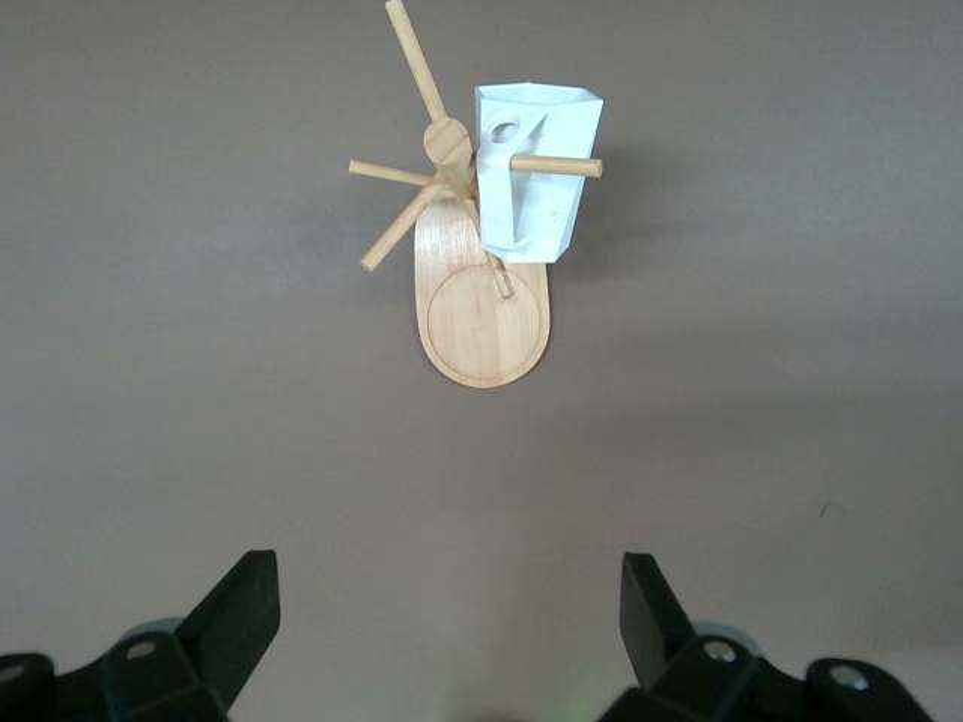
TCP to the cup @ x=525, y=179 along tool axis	21.0 centimetres.
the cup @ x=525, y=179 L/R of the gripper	Right.
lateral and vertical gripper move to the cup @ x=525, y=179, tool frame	Right: 3.4 centimetres, then up: 16.0 centimetres.
